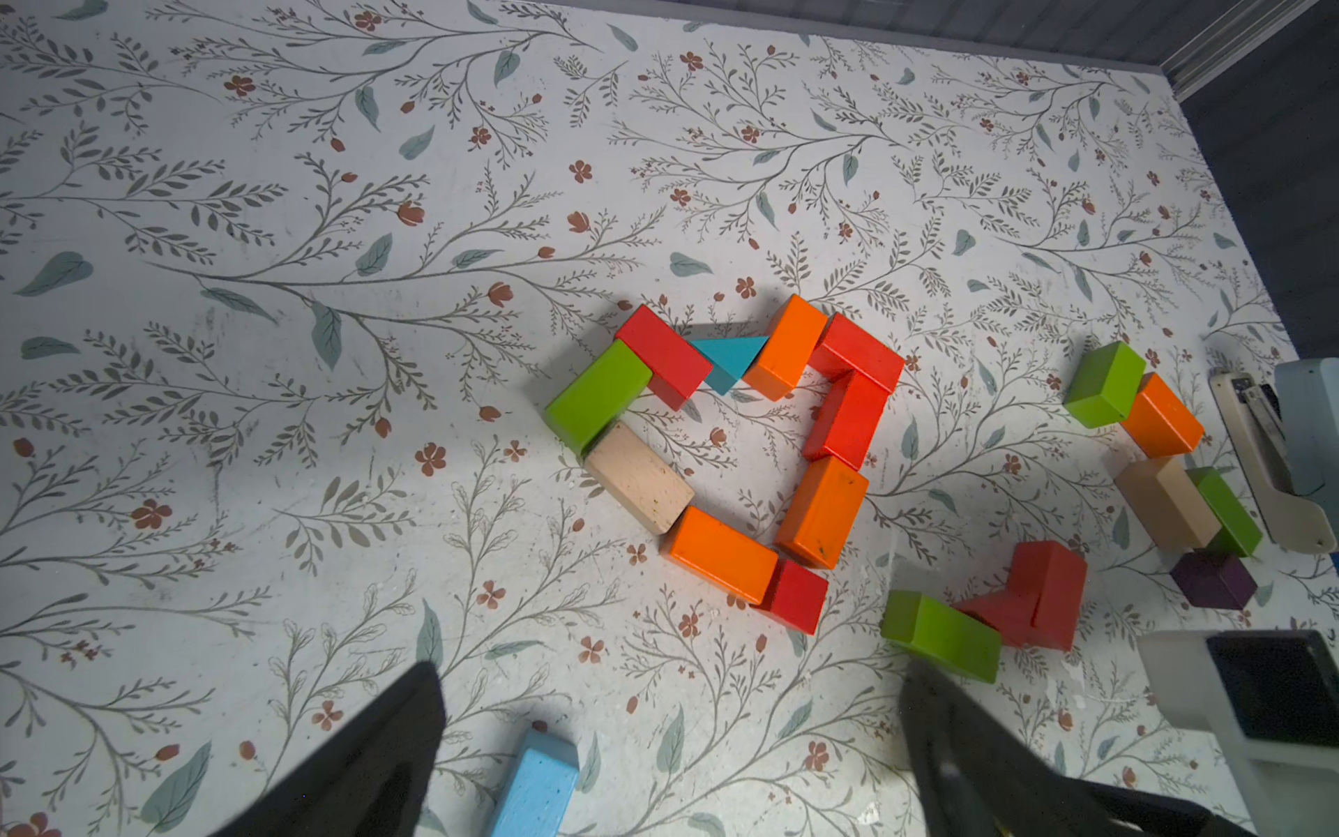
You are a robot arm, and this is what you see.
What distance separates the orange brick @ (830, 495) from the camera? Approximately 28.8 cm.
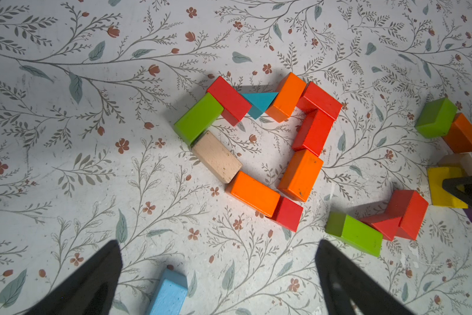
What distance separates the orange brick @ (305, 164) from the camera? Approximately 26.4 cm.
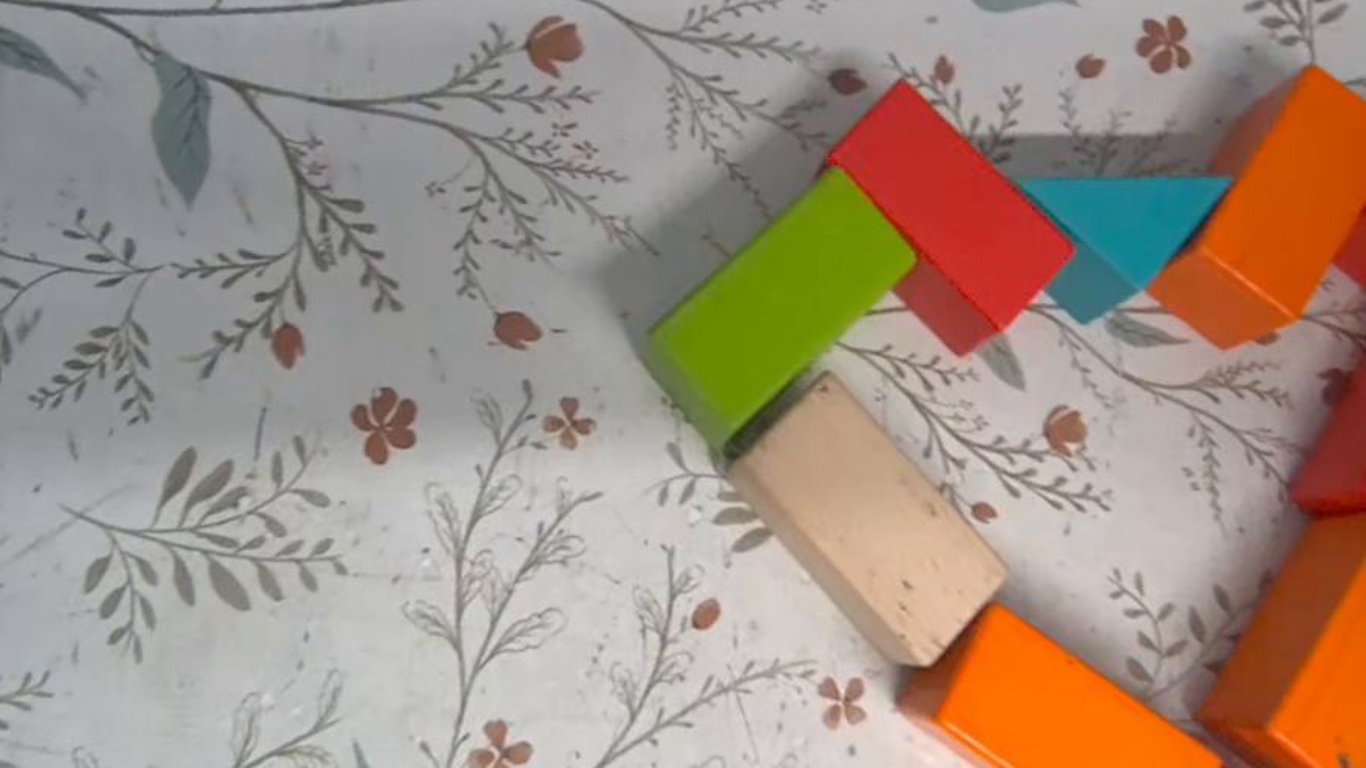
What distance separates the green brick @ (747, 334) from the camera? Approximately 23.8 cm.
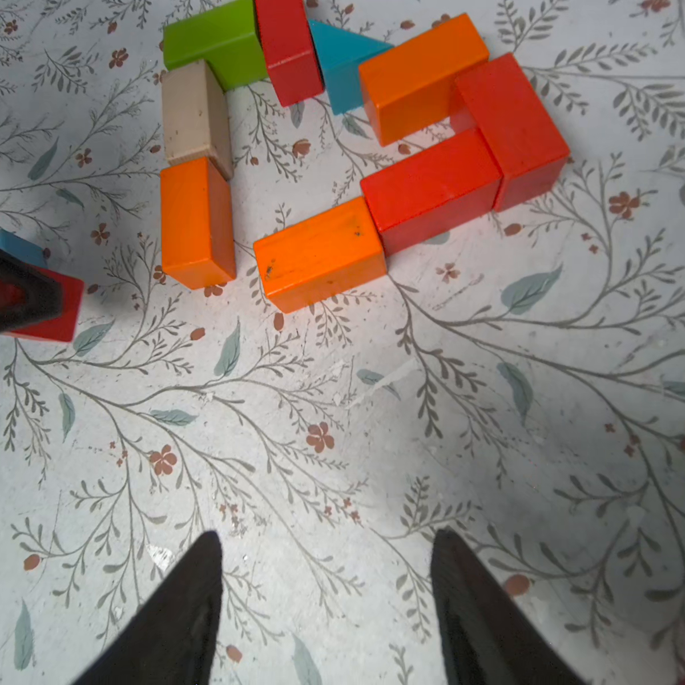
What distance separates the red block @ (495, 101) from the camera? Approximately 18.2 cm.
